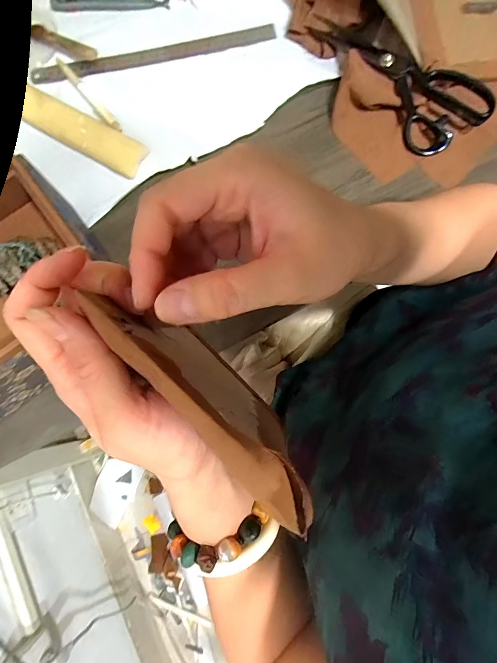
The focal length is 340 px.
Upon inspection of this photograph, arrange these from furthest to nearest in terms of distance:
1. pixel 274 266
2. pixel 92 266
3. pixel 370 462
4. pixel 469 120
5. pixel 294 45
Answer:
1. pixel 294 45
2. pixel 469 120
3. pixel 370 462
4. pixel 92 266
5. pixel 274 266

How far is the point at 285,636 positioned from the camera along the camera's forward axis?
24.8 centimetres

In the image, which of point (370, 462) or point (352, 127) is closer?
point (370, 462)

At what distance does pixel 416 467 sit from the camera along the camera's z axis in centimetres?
20.6

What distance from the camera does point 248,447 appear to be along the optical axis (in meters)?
0.141

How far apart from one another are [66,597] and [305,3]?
3.700 ft

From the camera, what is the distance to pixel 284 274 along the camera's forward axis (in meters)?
0.146

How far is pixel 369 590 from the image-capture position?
0.176 meters

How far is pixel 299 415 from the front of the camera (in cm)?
35.7

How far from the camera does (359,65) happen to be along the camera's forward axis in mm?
411

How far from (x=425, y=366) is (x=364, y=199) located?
9.73 inches

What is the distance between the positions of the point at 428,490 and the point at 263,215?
0.572ft

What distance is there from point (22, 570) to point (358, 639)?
74.4cm

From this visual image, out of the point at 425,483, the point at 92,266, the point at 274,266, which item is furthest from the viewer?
the point at 425,483

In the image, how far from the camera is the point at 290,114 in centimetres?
42.1

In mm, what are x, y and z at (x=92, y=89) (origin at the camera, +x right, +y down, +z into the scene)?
(-200, -310, 439)

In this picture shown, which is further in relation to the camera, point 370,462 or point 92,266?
point 370,462

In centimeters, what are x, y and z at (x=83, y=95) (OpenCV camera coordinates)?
(-21.2, -30.3, 44.1)

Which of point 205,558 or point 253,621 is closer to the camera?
point 205,558

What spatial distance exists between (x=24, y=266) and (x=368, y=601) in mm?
366

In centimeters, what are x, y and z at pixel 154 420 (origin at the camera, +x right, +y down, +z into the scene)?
(-4.2, 3.9, 15.2)

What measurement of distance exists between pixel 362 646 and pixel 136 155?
47.7 cm

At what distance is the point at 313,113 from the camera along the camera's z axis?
1.410ft
